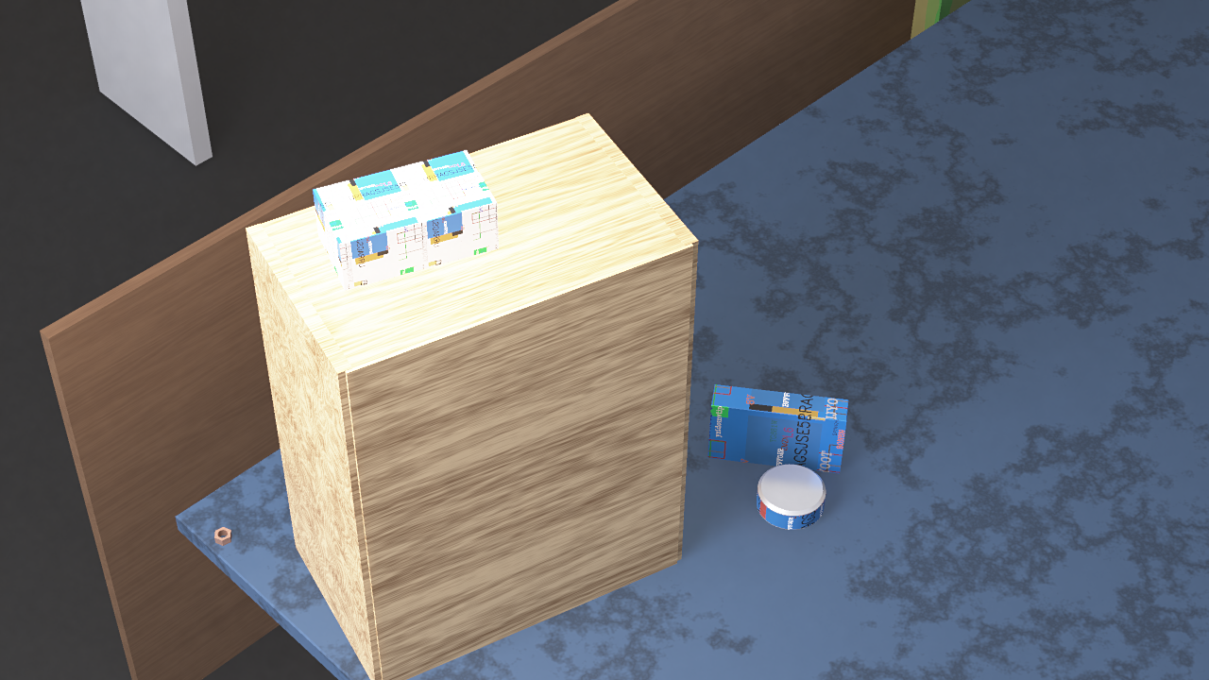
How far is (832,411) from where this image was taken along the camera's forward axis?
99.91 inches

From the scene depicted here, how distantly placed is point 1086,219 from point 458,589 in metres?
1.171

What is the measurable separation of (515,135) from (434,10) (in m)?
1.475

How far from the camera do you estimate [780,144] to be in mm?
3065

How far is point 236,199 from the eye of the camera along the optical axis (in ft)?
12.952

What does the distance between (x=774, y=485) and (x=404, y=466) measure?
0.594 metres

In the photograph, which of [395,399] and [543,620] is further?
[543,620]

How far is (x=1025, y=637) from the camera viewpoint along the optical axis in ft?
7.923

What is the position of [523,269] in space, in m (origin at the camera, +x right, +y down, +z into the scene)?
(-0.083, -0.072, 2.093)

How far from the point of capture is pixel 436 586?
227.8 centimetres

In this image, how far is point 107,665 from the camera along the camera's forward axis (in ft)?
10.380

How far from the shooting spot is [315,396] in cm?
211.1

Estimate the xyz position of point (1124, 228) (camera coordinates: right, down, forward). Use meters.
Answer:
(0.750, -0.161, 2.935)

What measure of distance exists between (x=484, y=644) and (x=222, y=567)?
1.163 ft

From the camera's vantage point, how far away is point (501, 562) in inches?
90.93

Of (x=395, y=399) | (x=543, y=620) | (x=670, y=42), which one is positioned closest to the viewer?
(x=395, y=399)
